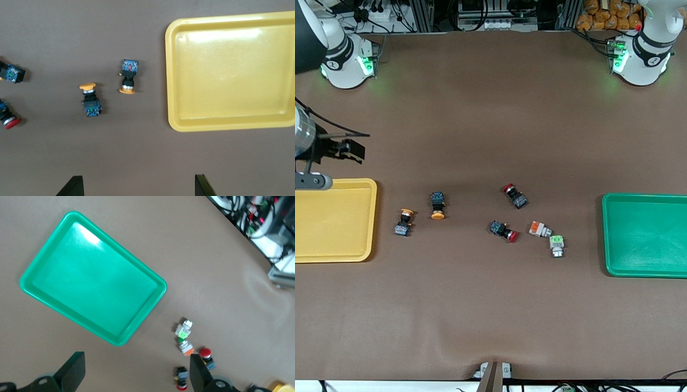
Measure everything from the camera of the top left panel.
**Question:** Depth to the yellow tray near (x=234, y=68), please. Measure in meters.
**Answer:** 0.46 m.

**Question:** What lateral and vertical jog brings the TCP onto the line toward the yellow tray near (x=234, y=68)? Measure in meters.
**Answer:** 0.21 m right, 0.12 m up.

